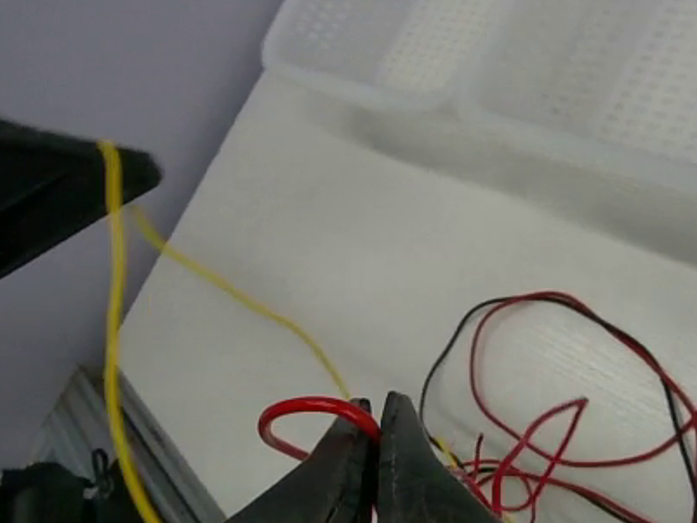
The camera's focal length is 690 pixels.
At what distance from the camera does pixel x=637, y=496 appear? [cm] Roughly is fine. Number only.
37
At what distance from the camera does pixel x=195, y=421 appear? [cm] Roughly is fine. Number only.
67
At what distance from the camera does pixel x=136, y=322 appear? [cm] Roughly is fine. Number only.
82
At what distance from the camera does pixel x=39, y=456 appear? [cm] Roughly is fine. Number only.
86
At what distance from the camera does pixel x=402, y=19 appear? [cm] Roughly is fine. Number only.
67
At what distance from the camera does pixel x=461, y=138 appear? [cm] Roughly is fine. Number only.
58
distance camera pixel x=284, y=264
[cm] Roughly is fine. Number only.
67
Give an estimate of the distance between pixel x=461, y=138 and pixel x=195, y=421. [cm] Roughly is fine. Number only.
37
